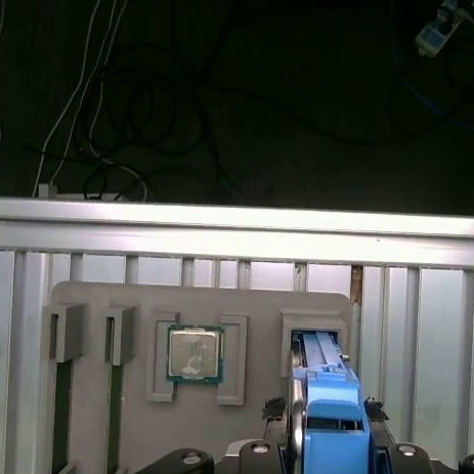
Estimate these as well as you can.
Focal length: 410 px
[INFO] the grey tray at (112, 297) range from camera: 27.6 centimeters
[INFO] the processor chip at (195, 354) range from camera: 26.5 centimeters
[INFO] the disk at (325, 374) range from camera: 15.2 centimeters
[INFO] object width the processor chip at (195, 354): 3.6 centimeters
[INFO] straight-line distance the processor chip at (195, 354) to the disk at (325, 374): 13.7 centimeters
